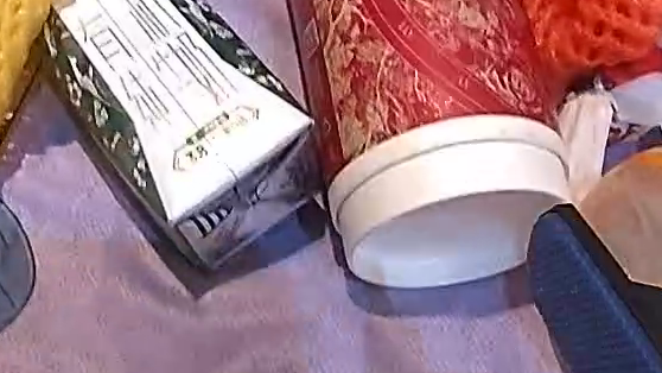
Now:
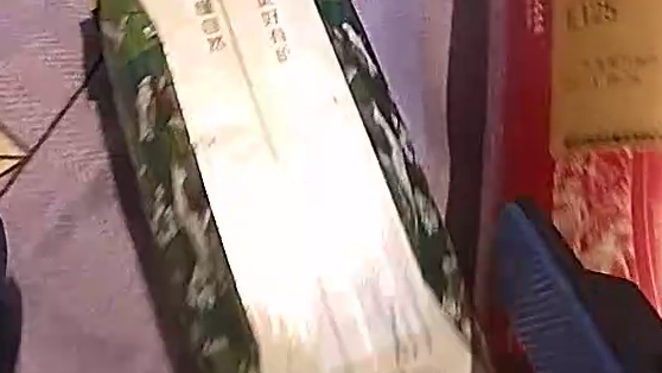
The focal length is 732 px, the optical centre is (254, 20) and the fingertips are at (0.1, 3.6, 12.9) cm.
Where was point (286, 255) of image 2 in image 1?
[139, 74]
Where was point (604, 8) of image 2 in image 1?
out of view
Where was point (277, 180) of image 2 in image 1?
[124, 38]
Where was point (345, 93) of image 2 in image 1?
out of view
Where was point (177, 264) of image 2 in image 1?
[87, 111]
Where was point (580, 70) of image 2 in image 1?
out of view
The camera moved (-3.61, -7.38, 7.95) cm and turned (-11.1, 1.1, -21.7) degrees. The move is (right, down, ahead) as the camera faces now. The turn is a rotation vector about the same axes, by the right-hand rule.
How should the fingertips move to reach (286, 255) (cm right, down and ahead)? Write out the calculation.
Match in image 1: (139, 74)
Lens distortion: small
Without the rotation = (139, 74) rotated by (11.1, -1.1, 21.7) degrees = (138, -115)
Parallax in y = -115 - 255 = -370 px
Pixels from centre = -115 - 20 = -135 px
Depth = (focal length × move down - pixels from centre × move ahead) / parallax = (732 × (-7.38) - (-135) × 7.95) / (-370) = (-5402.16 - (-1073.25)) / (-370) = -4328.91 / (-370) = 11.7 cm
Right of the camera = (x - centre x) × depth / focal length = (286 - 254) × 11.7 / 732 = 0.5 cm
Down from the camera = (y - centre y) × depth / focal length = (255 - 20) × 11.7 / 732 = 3.8 cm
From the fingertips = (right, down, depth) - fingertips = (0.5, 3.8, 11.7) - (0.1, 3.6, 12.9) = (0.4, 0.2, -1.2) cm
Would the fingertips close on that exact spot? yes
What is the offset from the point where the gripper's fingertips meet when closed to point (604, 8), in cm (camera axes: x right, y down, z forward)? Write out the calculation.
Match in image 1: out of view, so can't triangulate
Depth ≈ 14.4 cm
Right of the camera ≈ 7.5 cm
Down from the camera ≈ -0.3 cm
From the fingertips = (right, down, depth) - fingertips = (7.5, -0.3, 14.4) - (0.1, 3.6, 12.9) = (7.4, -3.9, 1.5) cm
Would the fingertips close on that exact spot? no
